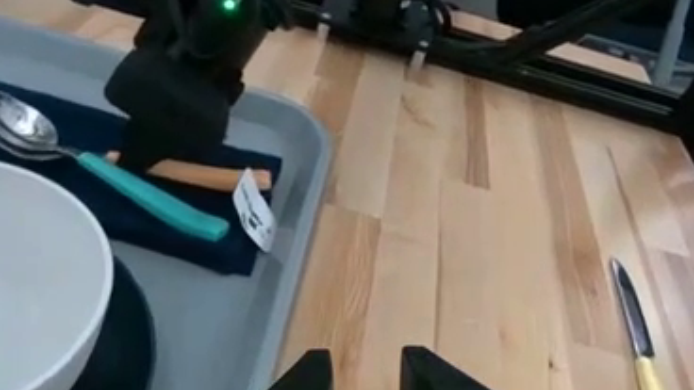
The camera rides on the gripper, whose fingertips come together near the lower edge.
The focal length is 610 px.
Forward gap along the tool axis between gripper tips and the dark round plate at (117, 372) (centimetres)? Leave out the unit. 15.6
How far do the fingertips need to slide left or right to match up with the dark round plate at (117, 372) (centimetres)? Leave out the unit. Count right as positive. -10.4
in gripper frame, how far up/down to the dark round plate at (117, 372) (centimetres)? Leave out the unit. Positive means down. 8.8
